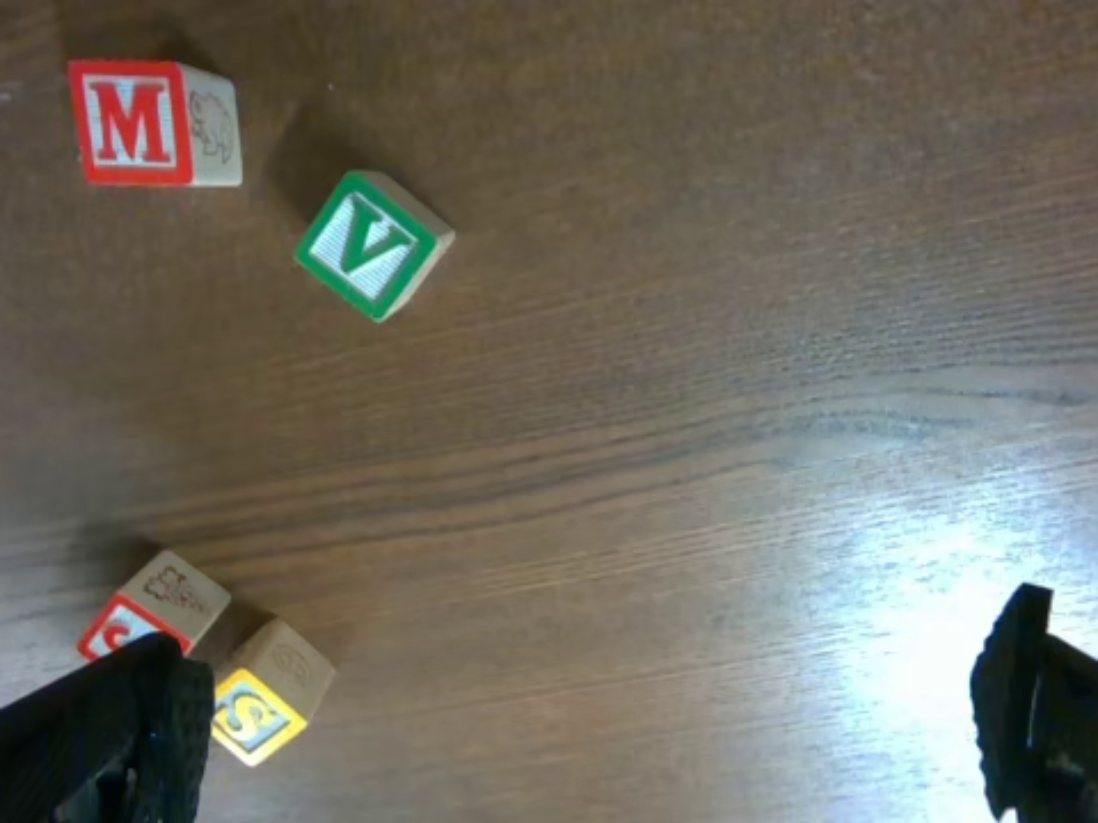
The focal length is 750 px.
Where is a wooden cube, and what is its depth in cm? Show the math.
Position in the image: (273, 686)
Edges: (230, 663), (306, 729)
Span in the image = √((306 − 230)² + (729 − 663)²) = 101 px
Physical span ≈ 3.4 cm
Depth = focal length × physical span ÷ span in the image = 750 × 3.4 ÷ 101 = 25.2 cm
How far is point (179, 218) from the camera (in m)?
0.232
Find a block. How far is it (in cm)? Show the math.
Position in the image: (374, 243)
Edges: (324, 206), (421, 279)
Span in the image = √((421 − 324)² + (279 − 206)²) = 121 px
Physical span ≈ 3.2 cm
Depth = focal length × physical span ÷ span in the image = 750 × 3.2 ÷ 121 = 19.8 cm
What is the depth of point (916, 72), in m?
0.213
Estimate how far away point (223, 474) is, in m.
0.258
